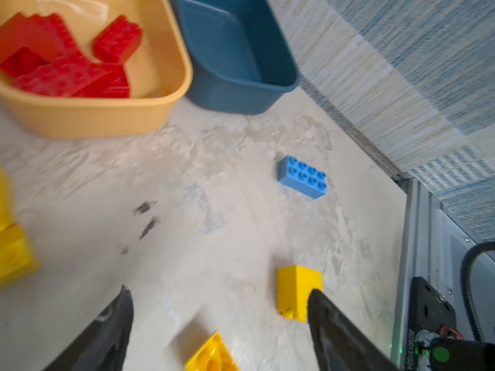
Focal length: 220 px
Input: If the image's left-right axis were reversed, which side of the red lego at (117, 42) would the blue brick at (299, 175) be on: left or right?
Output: left
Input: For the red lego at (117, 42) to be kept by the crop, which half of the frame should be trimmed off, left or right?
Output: right
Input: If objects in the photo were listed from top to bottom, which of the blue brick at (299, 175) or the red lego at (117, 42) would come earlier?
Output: the red lego
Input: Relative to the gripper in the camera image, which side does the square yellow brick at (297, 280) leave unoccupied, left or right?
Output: left
